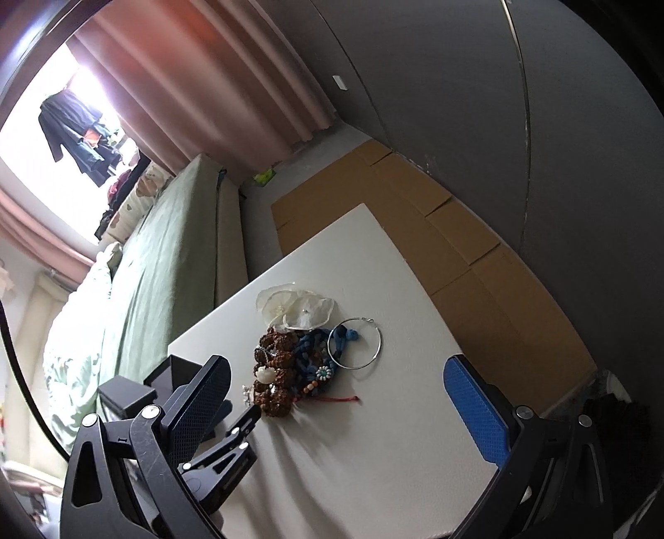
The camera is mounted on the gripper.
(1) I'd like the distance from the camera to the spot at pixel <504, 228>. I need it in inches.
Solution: 22.5
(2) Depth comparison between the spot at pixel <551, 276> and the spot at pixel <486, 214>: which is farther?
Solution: spot at pixel <486, 214>
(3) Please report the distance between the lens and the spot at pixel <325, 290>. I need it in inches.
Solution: 11.1
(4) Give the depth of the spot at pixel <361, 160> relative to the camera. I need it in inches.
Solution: 43.9
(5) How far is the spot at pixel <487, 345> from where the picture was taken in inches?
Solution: 20.7
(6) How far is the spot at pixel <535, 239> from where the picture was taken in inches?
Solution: 17.8
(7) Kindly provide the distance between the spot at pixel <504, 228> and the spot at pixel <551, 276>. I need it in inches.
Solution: 7.4
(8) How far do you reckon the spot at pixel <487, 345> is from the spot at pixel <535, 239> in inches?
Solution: 11.0
